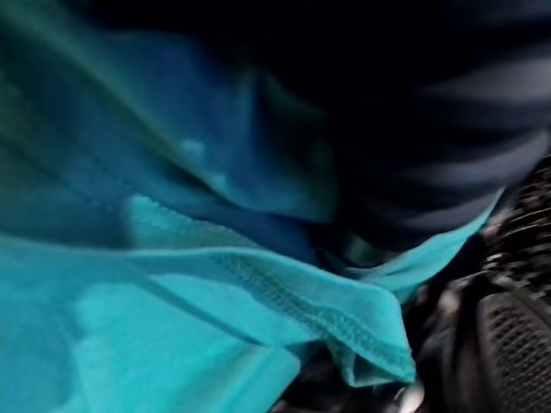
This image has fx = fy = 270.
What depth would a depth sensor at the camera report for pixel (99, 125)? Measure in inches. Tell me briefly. Relative to the camera, pixel (99, 125) sits at a depth of 2.6 inches.
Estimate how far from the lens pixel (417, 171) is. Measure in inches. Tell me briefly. Measured from the camera, pixel (417, 171) is 2.5 inches away.
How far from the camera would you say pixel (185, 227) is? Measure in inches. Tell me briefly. The z-distance from the camera to pixel (185, 227) is 2.9 inches.
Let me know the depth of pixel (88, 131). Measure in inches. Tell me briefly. Relative to the camera, pixel (88, 131) sits at a depth of 2.6 inches.
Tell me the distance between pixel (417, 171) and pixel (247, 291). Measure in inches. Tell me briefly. The 3D distance between pixel (417, 171) and pixel (247, 291) comes to 2.1 inches.
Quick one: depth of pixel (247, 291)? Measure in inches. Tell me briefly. Measured from the camera, pixel (247, 291) is 3.0 inches away.
